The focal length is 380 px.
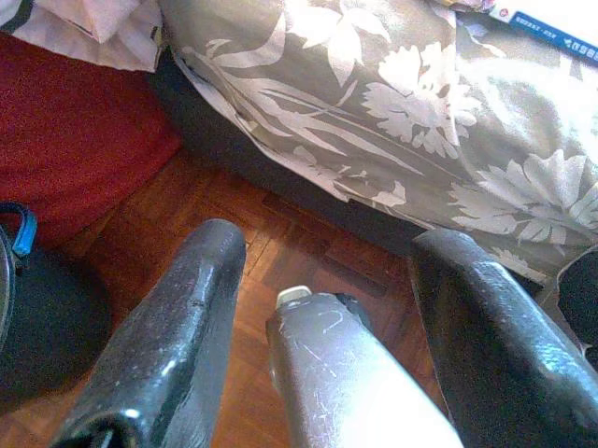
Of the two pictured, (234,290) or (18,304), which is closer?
(234,290)

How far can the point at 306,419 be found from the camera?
0.472ft

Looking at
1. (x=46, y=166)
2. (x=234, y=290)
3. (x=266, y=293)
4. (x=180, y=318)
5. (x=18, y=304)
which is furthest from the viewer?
(x=266, y=293)

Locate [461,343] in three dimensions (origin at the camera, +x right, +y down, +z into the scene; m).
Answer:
(0.031, 0.023, 0.074)

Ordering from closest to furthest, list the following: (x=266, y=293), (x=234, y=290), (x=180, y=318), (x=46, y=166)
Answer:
1. (x=180, y=318)
2. (x=234, y=290)
3. (x=46, y=166)
4. (x=266, y=293)

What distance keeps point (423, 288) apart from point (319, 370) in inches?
3.77

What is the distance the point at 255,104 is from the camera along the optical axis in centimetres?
39.7

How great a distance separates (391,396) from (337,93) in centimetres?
26.1

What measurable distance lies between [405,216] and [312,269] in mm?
246

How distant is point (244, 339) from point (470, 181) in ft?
1.448

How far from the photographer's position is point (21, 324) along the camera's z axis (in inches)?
14.36

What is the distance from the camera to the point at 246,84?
376 mm

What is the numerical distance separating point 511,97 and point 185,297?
304 millimetres

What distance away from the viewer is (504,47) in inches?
11.13

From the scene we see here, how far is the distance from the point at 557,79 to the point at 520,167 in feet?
0.224

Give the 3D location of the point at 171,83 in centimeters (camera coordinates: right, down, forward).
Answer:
(-17.0, -18.0, 47.7)

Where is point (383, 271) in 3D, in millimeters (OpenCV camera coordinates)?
(136, 81, 643)

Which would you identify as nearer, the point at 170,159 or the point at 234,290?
the point at 234,290

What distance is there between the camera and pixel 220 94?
44.8 centimetres

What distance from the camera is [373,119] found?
33.7cm

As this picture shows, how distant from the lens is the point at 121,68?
1.316 ft

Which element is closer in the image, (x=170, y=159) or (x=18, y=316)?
(x=18, y=316)

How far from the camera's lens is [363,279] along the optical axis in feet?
2.106
